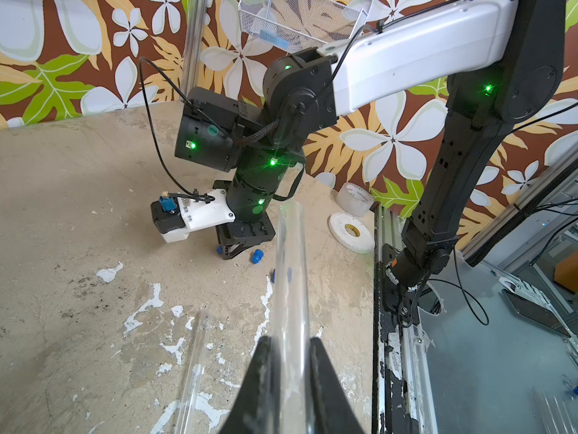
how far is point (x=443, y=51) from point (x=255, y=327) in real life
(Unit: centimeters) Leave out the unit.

36.7

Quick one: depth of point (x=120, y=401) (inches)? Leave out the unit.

9.1

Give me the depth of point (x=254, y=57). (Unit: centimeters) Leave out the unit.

71.3

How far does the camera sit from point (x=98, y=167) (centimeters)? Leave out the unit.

43.2

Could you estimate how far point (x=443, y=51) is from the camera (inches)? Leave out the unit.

9.3

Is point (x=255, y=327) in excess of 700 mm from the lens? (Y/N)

N

